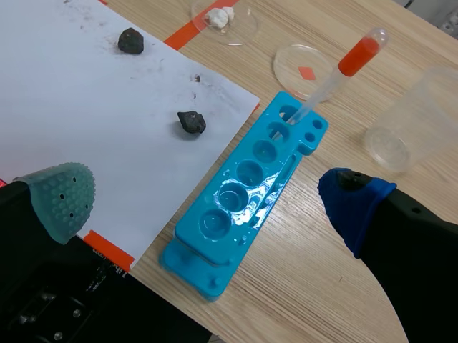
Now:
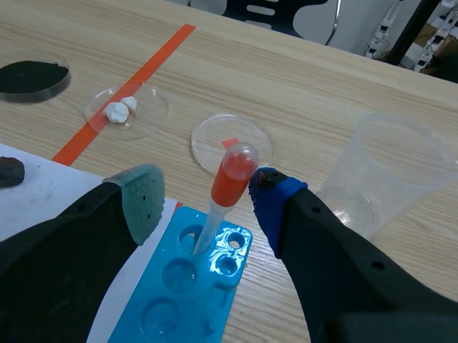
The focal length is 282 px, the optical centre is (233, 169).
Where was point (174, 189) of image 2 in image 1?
[255, 91]
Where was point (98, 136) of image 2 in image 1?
[199, 34]
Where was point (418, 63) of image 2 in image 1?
out of view
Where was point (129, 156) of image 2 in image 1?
[223, 57]
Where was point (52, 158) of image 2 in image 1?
[164, 41]
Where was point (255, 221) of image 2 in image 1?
hidden
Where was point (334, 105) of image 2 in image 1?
[398, 65]
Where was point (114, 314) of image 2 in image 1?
[203, 163]
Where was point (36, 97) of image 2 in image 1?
out of view
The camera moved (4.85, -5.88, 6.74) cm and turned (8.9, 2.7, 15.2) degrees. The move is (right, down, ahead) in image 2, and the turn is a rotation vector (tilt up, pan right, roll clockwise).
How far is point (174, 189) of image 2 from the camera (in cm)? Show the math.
Same point in image 1: (255, 91)
Lens distortion: small
With the camera's turn undone = (255, 91) rotated by (-8.9, -2.7, -15.2) degrees = (226, 135)
Parallax in y = 135 - 189 = -54 px
Pixels from centre = 135 - 169 = -34 px
Depth = (focal length * move down - pixels from centre * move ahead) / parallax = (282 * (-5.88) - (-34) * 6.74) / (-54) = (-1658.16 - (-229.16)) / (-54) = -1429 / (-54) = 26.5 cm
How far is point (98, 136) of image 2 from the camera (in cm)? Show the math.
Same point in image 1: (199, 34)
Lens distortion: small
With the camera's turn undone = (199, 34) rotated by (-8.9, -2.7, -15.2) degrees = (161, 97)
Parallax in x = 161 - 98 = 63 px
Pixels from centre = 161 - 233 = -72 px
Depth = (focal length * move right - pixels from centre * move ahead) / parallax = (282 * 4.85 - (-72) * 6.74) / 63 = (1367.7 - (-485.28)) / 63 = 1852.98 / 63 = 29.4 cm
